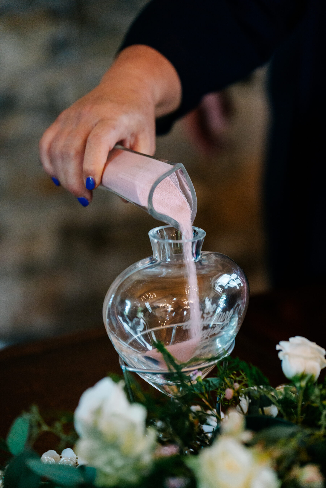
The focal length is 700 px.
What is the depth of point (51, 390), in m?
0.919
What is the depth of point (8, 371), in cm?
97.5
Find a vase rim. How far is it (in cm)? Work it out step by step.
Pixel: (160, 239)
Opposite edges: (148, 234), (205, 235)
Size in pixels = √((205 - 148)² + (235 - 234)²) = 57 px
Physical size ≈ 6.0 cm
Distance = focal length · physical size / size in pixels = 700 · 6.0 / 57 = 73.7 cm
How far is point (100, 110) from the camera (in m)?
0.932
